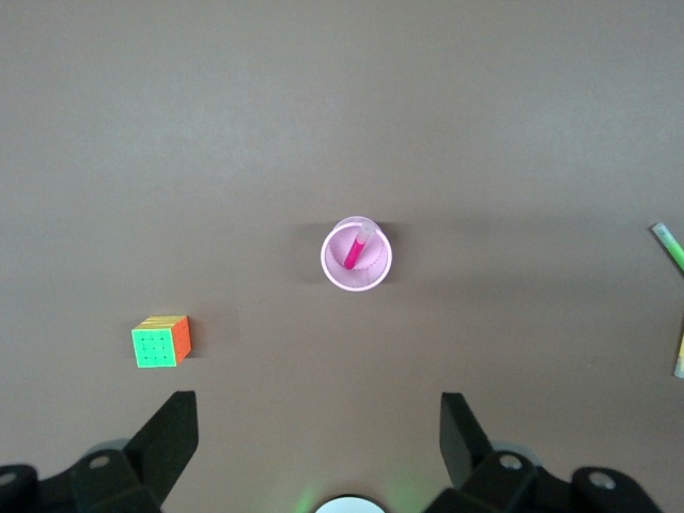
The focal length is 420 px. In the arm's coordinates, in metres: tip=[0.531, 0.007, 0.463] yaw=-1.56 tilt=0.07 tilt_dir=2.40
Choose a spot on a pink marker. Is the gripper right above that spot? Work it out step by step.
Pink marker: pixel (367, 230)
Spot straight below the gripper: (353, 261)
Offset right in the image: about 0.020 m
Offset up in the image: about 0.049 m
Image right, in the arm's axes = (cos(yaw), sin(yaw)) = (cos(-1.56), sin(-1.56)) = (0.011, -1.000)
Image up, in the arm's axes = (-sin(yaw), cos(yaw)) = (1.000, 0.011)
Move = offset right * image right + offset up * image up = 0.020 * (0.011, -1.000) + 0.049 * (1.000, 0.011) = (0.049, -0.019) m
Goal = tip + move = (0.531, 0.007) + (0.049, -0.019) = (0.580, -0.012) m
Length of the move = sqrt(0.049^2 + (-0.019)^2) = 0.053 m
Lined up (within 0.02 m)? 0.053 >= 0.02, so no
